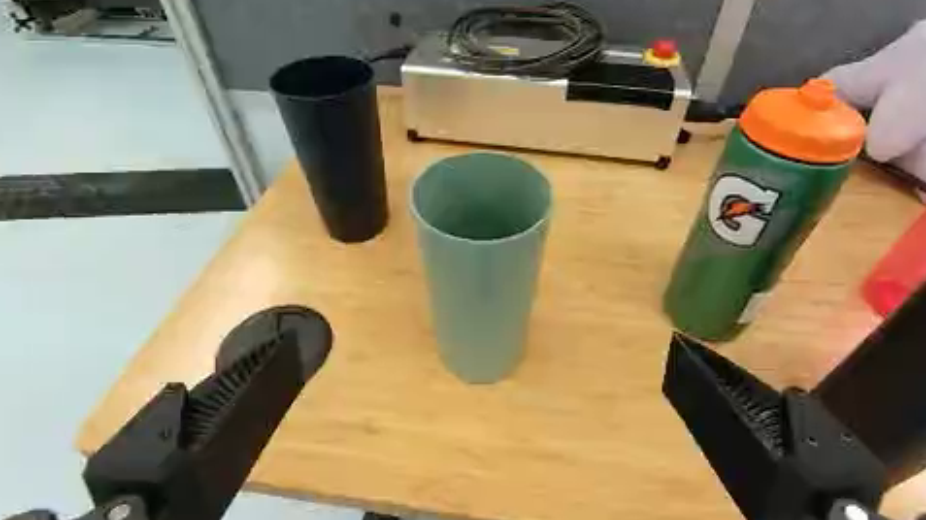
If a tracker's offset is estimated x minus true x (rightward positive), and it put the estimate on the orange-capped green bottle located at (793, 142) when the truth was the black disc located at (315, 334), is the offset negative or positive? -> positive
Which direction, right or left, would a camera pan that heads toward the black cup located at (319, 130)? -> left
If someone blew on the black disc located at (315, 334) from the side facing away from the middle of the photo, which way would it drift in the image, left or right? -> right
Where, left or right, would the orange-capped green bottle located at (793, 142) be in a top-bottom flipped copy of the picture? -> right
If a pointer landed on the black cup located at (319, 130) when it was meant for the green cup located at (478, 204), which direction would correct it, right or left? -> right
